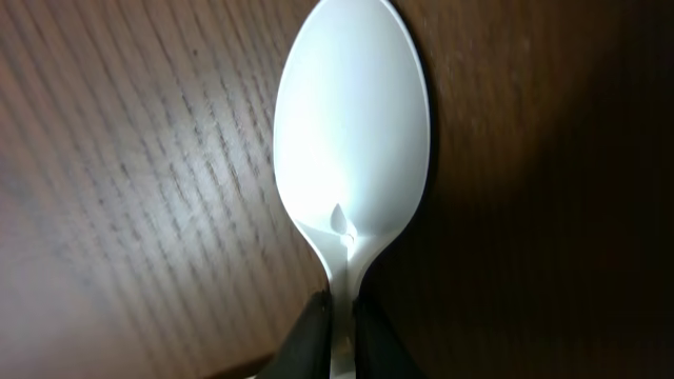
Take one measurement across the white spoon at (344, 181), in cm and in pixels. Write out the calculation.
Physical size ≈ 3.7 cm
Endpoints: (277, 181), (424, 181)
Apparent size = 424 − 277 = 147 px
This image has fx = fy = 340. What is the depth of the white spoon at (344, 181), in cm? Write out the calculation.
Depth = focal length × physical size / apparent size = 340 × 3.7 / 147 = 8.6 cm
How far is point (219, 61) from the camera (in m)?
0.083
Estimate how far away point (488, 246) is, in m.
0.089
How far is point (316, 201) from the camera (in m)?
0.087
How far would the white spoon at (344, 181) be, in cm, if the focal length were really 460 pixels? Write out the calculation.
Depth = focal length × physical size / apparent size = 460 × 3.7 / 147 = 11.6 cm
